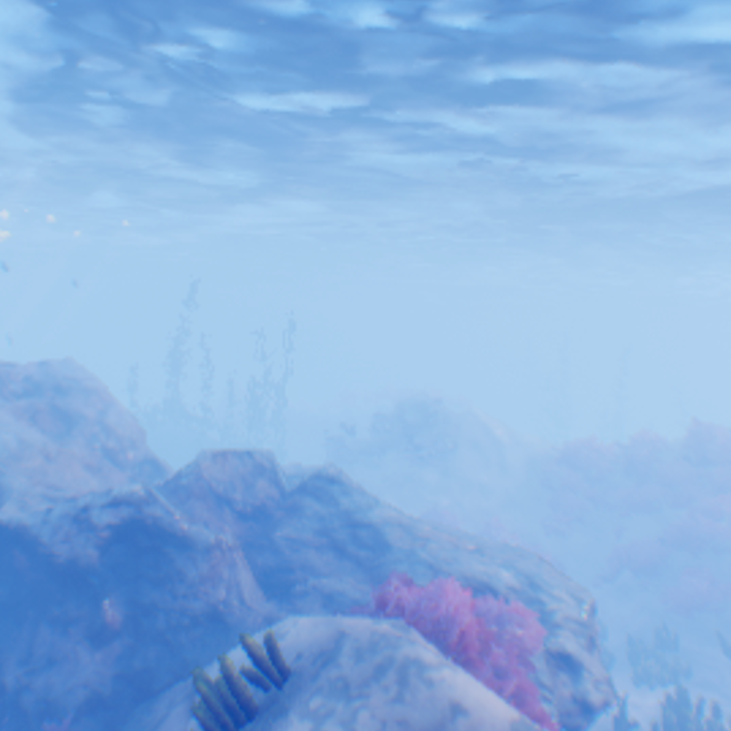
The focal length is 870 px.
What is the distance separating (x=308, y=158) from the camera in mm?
30325

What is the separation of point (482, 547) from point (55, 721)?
7.14 m

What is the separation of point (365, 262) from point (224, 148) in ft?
123

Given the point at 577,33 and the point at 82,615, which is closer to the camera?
the point at 82,615

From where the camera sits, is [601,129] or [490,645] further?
[601,129]

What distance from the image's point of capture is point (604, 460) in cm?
3140

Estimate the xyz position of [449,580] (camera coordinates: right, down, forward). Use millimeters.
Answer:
(880, 2249, 10412)

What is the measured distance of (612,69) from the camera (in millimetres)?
19162

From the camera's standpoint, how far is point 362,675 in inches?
352

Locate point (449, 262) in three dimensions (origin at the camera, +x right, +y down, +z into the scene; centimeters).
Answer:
(586, -787, 6270)

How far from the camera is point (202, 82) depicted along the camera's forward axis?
21.6 meters

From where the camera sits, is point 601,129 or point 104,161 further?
point 104,161

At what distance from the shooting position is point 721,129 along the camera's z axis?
23.8m

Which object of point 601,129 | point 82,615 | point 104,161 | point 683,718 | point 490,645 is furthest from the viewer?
point 104,161

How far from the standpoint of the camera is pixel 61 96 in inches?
927

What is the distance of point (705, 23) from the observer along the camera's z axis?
1625 centimetres

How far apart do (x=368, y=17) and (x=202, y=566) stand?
1070cm

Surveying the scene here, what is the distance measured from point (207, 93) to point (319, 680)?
17.5 metres

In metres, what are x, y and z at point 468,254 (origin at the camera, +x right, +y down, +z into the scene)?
(6.55, -7.67, 56.91)

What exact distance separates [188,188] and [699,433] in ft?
74.3

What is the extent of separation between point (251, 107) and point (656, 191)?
16.8 meters

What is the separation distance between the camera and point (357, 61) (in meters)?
19.3

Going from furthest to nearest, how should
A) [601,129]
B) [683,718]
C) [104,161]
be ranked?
1. [104,161]
2. [601,129]
3. [683,718]
